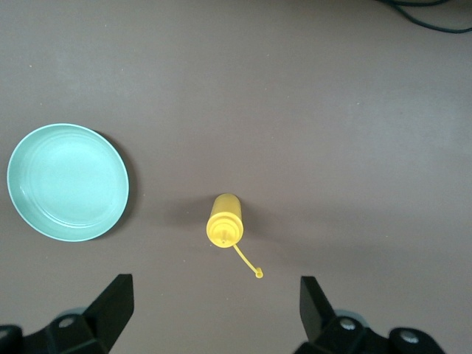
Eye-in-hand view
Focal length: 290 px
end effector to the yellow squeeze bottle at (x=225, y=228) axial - 0.19 metres
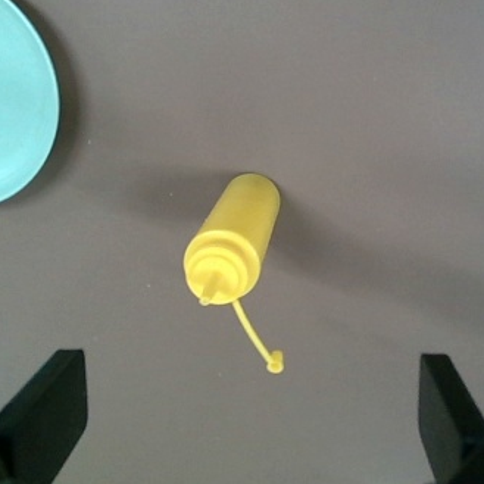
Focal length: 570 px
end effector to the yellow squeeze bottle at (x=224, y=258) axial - 0.17 metres
